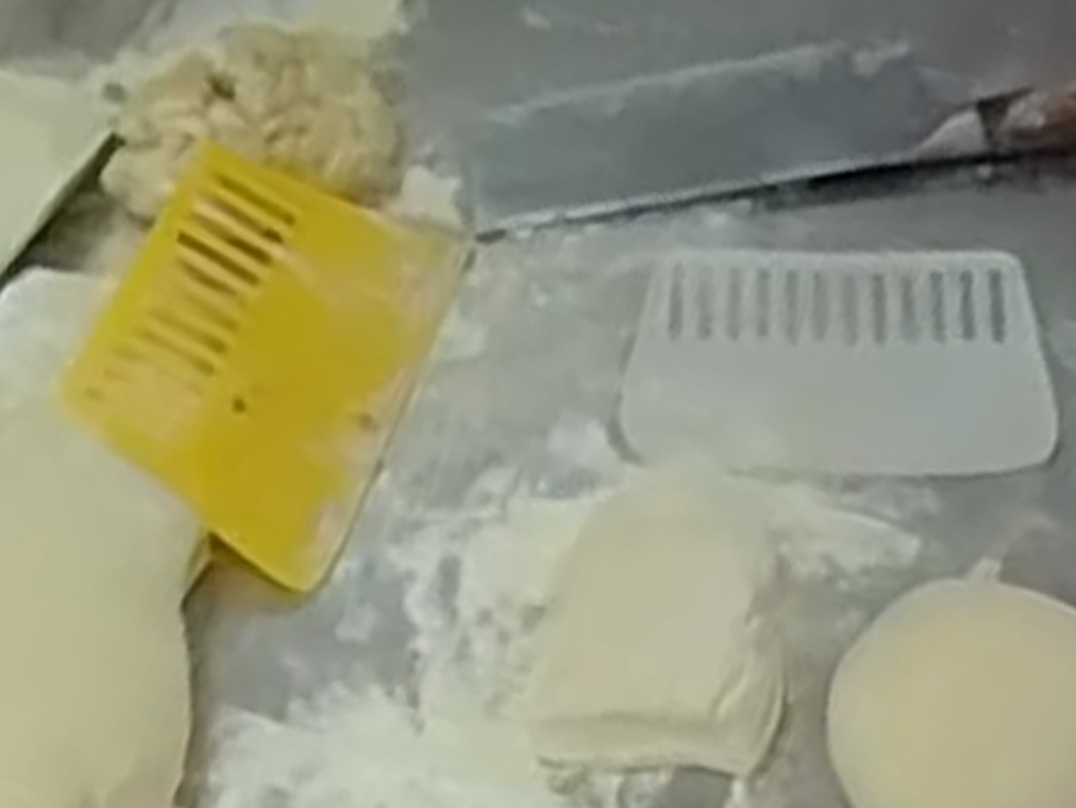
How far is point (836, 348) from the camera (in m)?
0.78
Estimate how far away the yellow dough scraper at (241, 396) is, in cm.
76.8
